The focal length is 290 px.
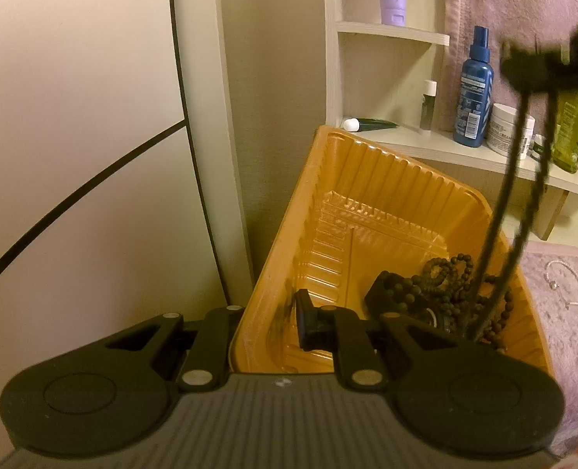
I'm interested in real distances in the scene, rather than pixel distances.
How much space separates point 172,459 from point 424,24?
43.3 cm

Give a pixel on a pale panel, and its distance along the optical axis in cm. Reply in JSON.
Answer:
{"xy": [77, 134], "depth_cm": 21.4}

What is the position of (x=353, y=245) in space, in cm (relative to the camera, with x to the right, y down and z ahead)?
(6.1, 1.1, 26.5)

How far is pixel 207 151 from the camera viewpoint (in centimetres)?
42.4

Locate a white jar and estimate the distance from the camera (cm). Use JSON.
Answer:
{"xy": [504, 130], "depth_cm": 26.7}

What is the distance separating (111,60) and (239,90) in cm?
21.0

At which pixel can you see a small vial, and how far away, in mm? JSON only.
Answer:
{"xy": [428, 107], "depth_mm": 302}

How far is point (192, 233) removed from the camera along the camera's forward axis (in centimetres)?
46.0

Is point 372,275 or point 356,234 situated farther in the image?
point 356,234

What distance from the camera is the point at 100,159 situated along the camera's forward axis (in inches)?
9.94

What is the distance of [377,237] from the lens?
11.20 inches

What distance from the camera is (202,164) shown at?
1.438ft

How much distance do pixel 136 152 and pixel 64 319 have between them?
21.3 cm

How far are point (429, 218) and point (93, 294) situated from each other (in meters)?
0.397

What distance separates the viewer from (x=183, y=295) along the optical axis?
1.495ft

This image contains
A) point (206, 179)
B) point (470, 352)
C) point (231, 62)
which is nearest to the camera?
point (470, 352)

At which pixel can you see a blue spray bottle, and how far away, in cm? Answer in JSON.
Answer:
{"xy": [475, 91], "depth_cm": 25.6}

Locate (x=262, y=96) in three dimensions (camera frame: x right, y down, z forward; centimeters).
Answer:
(-4.0, -20.9, 39.8)

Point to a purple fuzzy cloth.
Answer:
(562, 320)

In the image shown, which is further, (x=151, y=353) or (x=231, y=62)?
(x=231, y=62)

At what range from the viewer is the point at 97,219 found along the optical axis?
26.3 centimetres

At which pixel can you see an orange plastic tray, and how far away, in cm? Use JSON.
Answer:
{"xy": [368, 196], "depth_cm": 31.2}

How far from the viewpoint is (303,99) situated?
39.2cm
